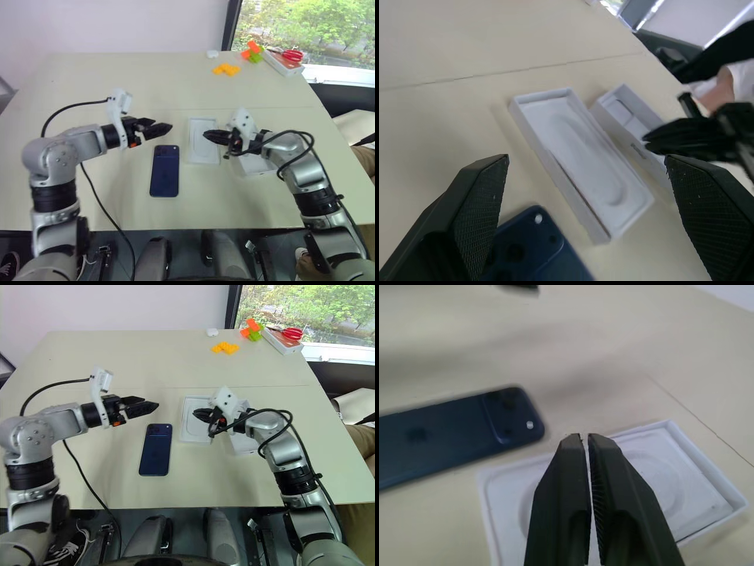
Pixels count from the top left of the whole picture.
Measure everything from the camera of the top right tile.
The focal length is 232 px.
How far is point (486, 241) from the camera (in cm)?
7.4
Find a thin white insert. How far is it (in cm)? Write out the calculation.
Location: (583, 158)
Edges: (542, 99), (635, 219)
Apparent span = √((635 - 542)² + (219 - 99)²) = 152 px
Physical span ≈ 17.9 cm
Depth = focal length · physical span / apparent span = 232 · 17.9 / 152 = 27.3 cm
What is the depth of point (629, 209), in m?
0.257
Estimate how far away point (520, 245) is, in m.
0.179
